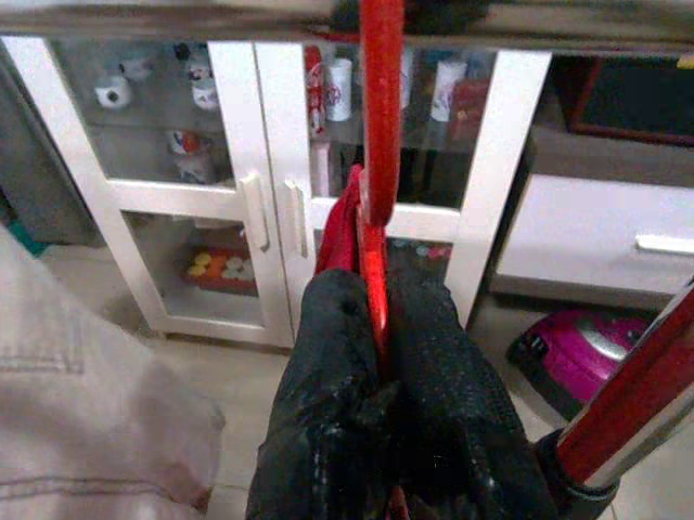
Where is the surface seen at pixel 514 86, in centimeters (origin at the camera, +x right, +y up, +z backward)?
(20.7, 21.2, -55.0)

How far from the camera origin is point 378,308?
0.075 m

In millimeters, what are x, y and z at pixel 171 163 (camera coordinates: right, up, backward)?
(-364, 188, -897)

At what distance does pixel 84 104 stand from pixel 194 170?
0.815 feet

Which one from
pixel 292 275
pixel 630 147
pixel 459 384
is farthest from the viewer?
pixel 292 275

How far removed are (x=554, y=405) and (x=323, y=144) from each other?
2.361 feet

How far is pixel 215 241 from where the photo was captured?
0.933 metres

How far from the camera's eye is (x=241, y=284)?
3.407 feet

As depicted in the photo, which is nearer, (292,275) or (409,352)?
(409,352)

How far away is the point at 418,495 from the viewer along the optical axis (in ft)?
0.199

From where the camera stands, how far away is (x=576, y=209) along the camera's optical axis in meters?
0.642

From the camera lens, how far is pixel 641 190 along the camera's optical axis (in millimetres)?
605

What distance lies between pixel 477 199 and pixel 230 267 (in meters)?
0.640

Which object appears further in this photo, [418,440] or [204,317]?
[204,317]

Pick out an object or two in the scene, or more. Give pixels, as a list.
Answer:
- red hanger [380, 163]

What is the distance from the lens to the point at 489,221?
2.279ft

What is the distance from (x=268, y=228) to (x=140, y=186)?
227 millimetres

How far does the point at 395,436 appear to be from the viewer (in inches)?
2.43
